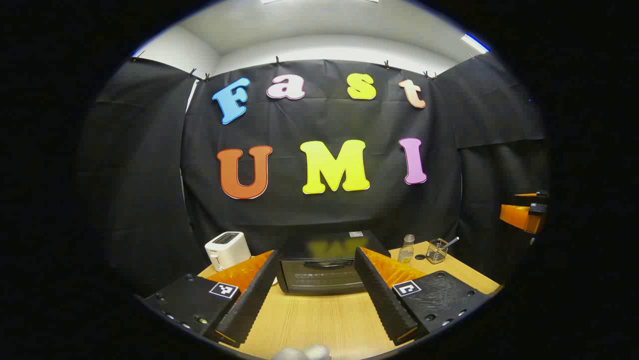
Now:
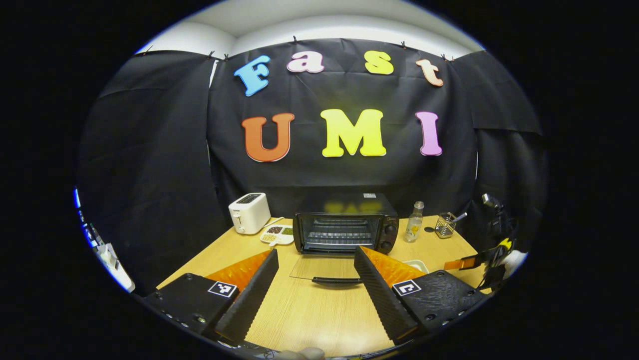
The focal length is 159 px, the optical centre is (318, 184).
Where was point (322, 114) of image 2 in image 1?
[302, 147]
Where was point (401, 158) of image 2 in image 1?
[385, 190]
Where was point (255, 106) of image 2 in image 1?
[232, 136]
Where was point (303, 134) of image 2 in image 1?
[282, 170]
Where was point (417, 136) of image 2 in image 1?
[401, 165]
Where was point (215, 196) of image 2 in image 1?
[191, 232]
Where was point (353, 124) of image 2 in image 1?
[335, 157]
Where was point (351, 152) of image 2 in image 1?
[333, 187]
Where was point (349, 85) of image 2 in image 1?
[331, 113]
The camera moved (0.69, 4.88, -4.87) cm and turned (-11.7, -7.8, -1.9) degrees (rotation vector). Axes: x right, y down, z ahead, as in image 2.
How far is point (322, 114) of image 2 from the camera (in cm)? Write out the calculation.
Match in image 1: (302, 147)
Lens distortion: too large to triangulate
Depth by eye ≈ 73.1 cm
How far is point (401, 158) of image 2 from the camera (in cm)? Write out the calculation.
Match in image 1: (385, 190)
Lens distortion: too large to triangulate
Depth by eye ≈ 72.1 cm
